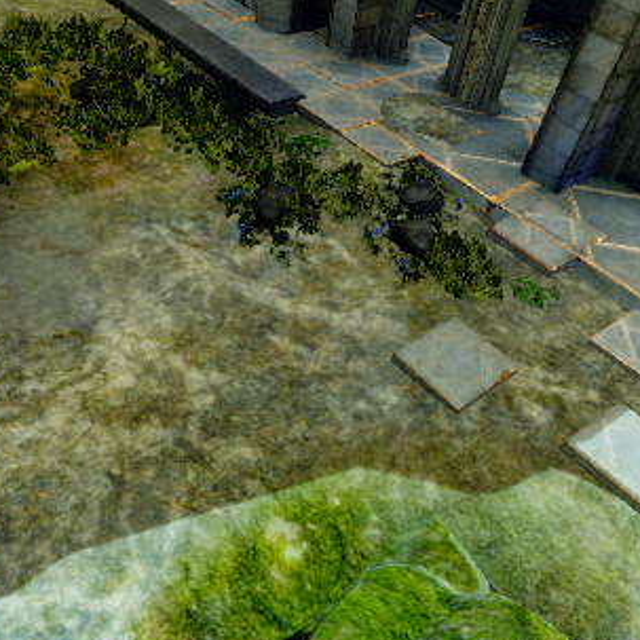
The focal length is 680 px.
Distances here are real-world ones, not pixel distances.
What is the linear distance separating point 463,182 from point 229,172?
351cm

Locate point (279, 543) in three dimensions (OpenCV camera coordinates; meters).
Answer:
(-0.37, 2.08, 5.95)

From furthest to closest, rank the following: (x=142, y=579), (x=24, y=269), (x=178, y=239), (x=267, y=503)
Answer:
1. (x=178, y=239)
2. (x=24, y=269)
3. (x=267, y=503)
4. (x=142, y=579)

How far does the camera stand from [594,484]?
6.64 meters

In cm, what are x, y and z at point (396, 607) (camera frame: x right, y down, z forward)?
(57, 216, 476)

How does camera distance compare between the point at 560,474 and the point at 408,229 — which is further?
the point at 408,229

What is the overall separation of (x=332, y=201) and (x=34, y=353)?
4.52 metres

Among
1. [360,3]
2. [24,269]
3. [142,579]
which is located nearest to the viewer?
[142,579]

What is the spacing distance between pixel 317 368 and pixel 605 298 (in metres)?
4.05

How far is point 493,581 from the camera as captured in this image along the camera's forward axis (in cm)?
598

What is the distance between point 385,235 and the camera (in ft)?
31.1

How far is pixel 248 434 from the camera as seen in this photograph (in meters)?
6.82

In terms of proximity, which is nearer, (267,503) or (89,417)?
(267,503)

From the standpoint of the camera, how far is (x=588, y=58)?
9.74 m

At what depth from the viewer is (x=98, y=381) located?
7112 mm

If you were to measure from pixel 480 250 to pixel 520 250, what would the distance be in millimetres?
577

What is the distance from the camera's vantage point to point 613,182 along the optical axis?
36.0ft

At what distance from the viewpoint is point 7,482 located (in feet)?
19.7

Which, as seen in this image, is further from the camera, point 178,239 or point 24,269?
point 178,239

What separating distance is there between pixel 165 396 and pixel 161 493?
1244 mm

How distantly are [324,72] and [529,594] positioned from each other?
9.67 m

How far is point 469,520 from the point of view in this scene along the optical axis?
6238 millimetres

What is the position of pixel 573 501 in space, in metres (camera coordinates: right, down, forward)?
(2.48, 1.81, 6.46)
